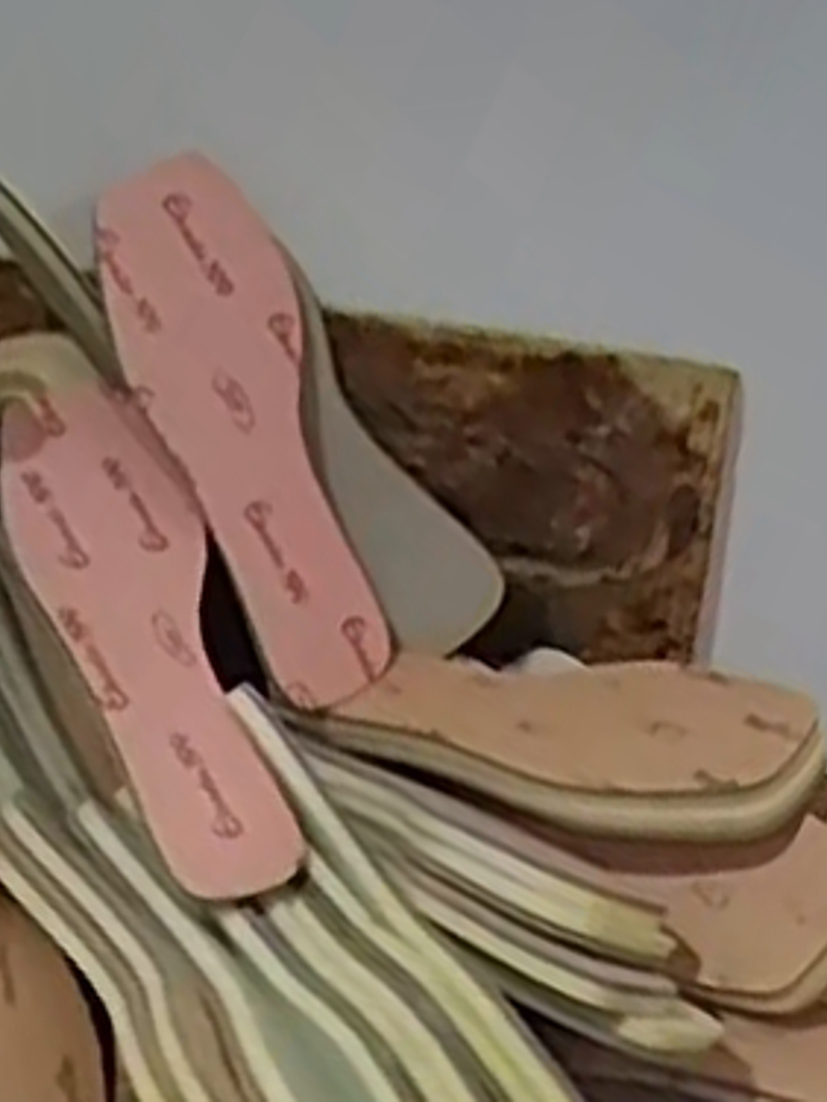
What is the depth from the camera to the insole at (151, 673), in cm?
73.1
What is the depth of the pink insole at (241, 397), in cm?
78.1
